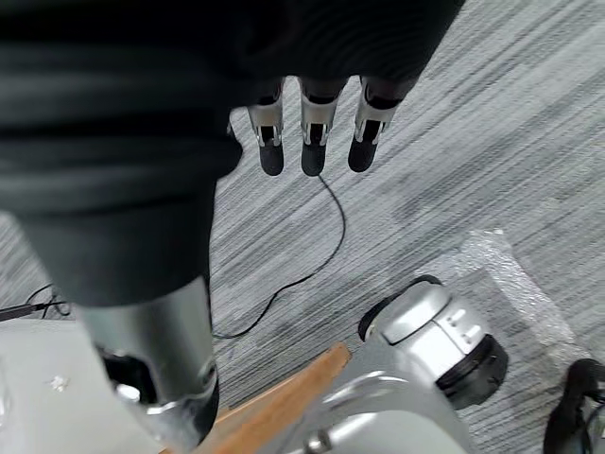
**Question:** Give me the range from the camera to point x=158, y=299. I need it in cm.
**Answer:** 7.1 cm

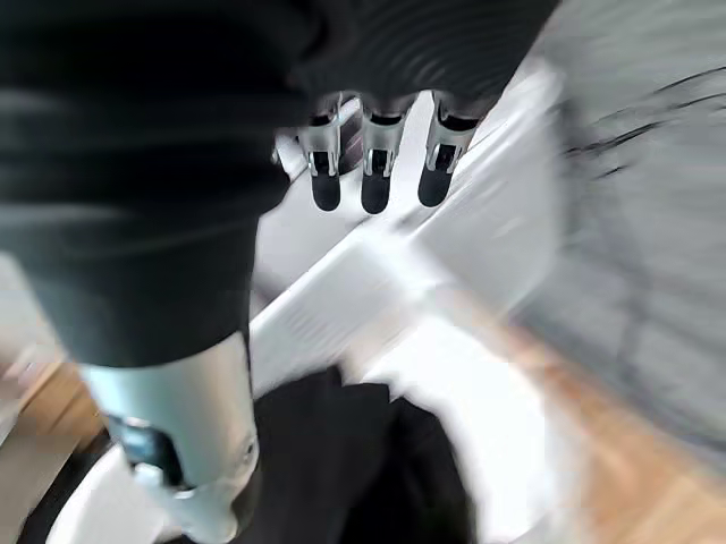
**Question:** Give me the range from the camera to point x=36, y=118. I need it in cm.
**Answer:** 4.2 cm

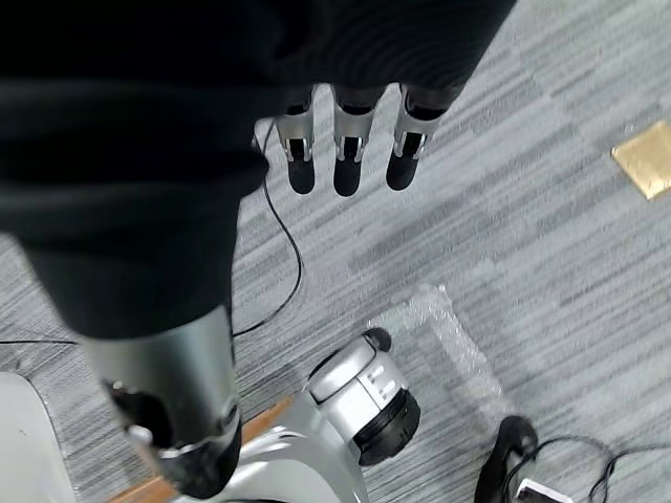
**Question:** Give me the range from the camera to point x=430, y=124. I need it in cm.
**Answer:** 13.0 cm

